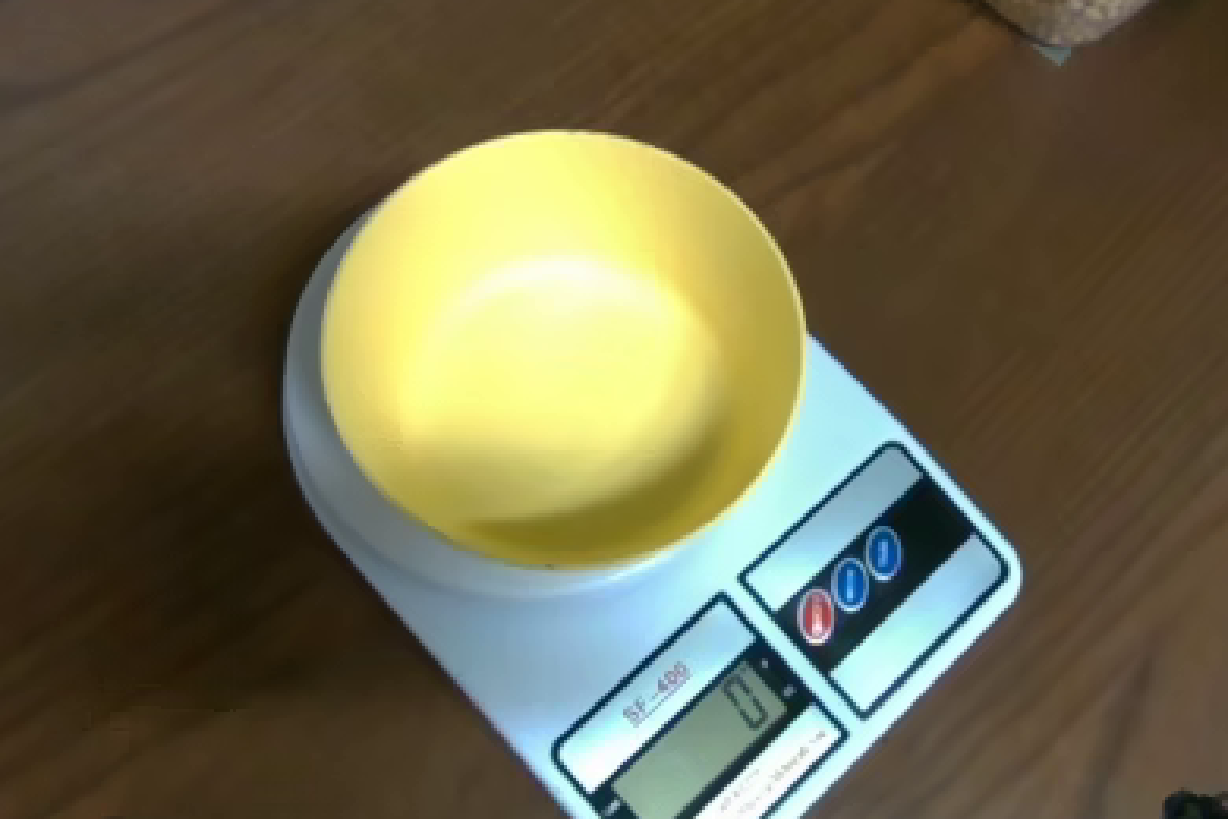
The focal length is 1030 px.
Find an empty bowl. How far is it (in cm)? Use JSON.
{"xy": [565, 338], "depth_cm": 29.8}
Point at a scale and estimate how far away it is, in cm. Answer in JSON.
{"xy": [861, 622], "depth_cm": 30.4}
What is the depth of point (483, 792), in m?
0.298
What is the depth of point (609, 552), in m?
0.253
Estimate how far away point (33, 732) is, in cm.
29.3
